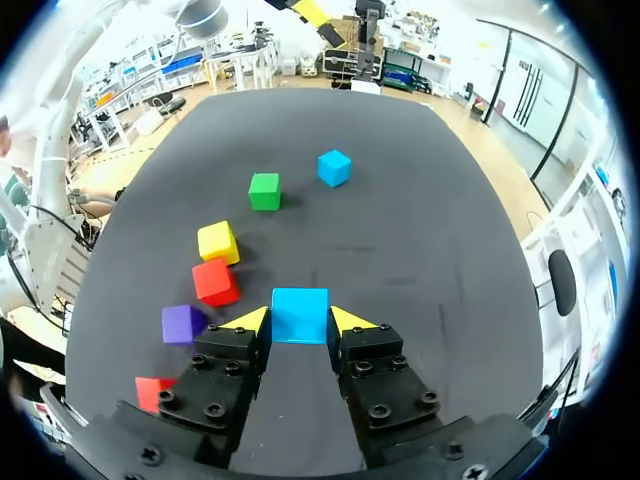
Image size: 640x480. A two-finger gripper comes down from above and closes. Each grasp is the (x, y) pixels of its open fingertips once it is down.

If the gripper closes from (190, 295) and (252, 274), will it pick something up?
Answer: Yes

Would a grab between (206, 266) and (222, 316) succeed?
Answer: No

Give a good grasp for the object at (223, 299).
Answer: [[195, 295], [246, 278]]

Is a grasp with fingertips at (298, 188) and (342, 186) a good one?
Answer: No

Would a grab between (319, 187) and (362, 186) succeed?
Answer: No

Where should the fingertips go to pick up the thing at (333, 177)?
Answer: [[313, 173], [353, 172]]

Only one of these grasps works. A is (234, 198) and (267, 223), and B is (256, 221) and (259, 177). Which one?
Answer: B

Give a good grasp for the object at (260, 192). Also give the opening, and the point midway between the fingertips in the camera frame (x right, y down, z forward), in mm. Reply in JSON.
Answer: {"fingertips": [[244, 197], [289, 196]], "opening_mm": 53, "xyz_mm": [-45, -41, 237]}

